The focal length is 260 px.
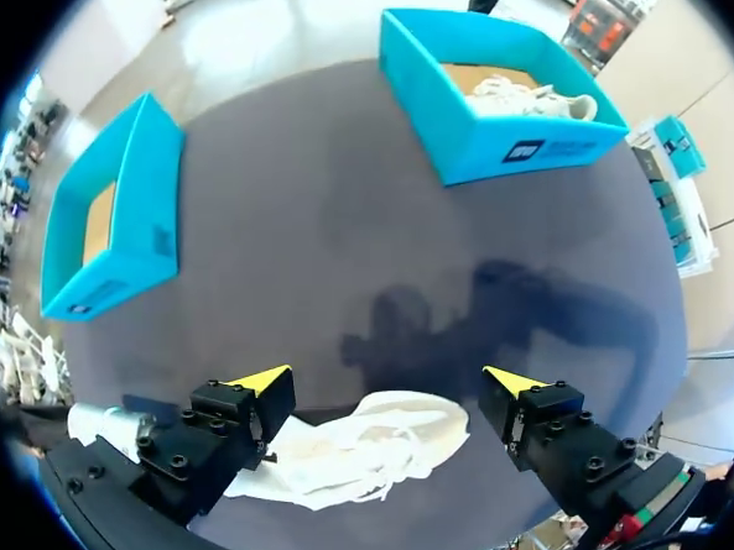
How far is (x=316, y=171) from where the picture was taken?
342mm

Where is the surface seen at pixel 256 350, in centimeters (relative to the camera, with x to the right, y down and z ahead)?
(-14.1, 9.5, 30.1)

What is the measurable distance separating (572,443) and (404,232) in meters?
0.300

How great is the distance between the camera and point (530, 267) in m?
0.315

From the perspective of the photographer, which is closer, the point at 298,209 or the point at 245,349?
the point at 245,349

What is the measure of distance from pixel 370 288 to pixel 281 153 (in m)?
0.243

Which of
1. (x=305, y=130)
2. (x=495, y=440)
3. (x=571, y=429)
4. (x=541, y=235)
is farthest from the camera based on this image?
(x=305, y=130)

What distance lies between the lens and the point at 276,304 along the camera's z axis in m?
0.311

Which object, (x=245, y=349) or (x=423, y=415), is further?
(x=245, y=349)

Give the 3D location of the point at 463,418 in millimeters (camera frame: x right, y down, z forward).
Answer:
(98, 151, 230)

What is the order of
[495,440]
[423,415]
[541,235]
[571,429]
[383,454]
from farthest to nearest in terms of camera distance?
1. [541,235]
2. [495,440]
3. [423,415]
4. [383,454]
5. [571,429]

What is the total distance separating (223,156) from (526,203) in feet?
1.603

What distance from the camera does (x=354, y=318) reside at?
30.7cm

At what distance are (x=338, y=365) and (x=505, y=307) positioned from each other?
0.226 meters

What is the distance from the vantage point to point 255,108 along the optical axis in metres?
0.370

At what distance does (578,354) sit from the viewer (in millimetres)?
290

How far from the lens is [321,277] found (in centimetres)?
31.6

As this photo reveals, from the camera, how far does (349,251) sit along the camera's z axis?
1.053 feet

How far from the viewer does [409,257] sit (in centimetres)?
31.9

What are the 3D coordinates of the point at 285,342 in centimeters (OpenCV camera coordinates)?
(-10.1, 8.3, 30.3)

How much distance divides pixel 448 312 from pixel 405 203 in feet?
0.495

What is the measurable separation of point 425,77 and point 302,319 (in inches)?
13.17

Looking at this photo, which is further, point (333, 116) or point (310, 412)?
point (333, 116)
